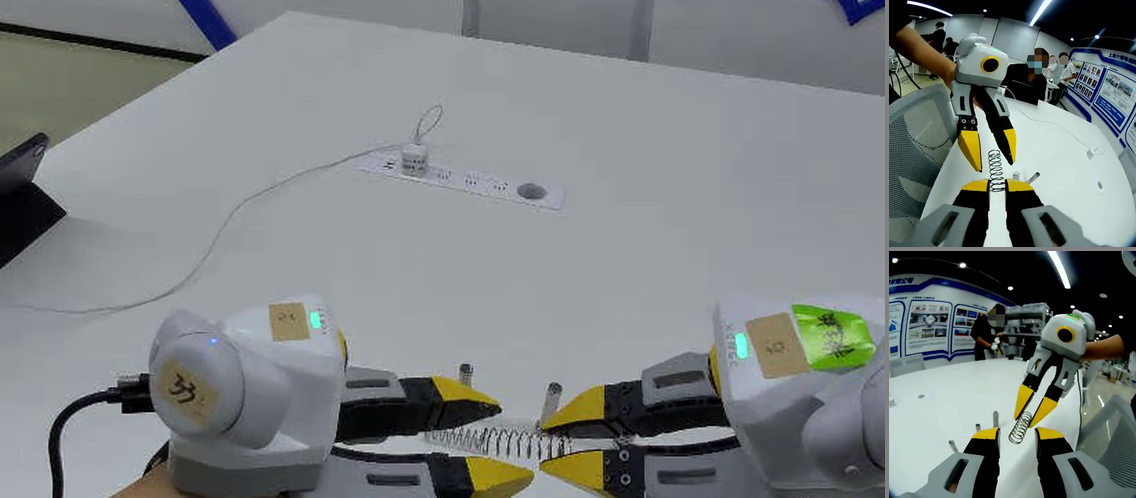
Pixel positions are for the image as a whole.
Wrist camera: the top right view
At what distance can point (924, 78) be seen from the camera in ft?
8.097

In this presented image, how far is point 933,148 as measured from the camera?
24.8 centimetres

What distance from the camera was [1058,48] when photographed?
3743 millimetres

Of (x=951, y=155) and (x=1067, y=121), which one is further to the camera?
(x=1067, y=121)

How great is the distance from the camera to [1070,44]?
3486 millimetres

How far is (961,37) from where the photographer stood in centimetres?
337.1

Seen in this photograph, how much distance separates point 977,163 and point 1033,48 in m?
4.970

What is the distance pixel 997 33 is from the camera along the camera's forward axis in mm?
3495

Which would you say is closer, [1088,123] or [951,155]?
[951,155]

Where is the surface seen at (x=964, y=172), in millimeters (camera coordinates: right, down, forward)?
(-111, 118, 232)

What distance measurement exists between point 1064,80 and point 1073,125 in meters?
2.084

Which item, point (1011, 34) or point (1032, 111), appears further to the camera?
point (1011, 34)

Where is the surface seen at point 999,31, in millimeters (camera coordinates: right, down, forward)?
(-382, -3772, 3440)

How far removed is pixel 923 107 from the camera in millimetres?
208

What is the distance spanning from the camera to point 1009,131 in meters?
0.159

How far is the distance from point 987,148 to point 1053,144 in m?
0.275

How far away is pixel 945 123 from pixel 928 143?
0.082m
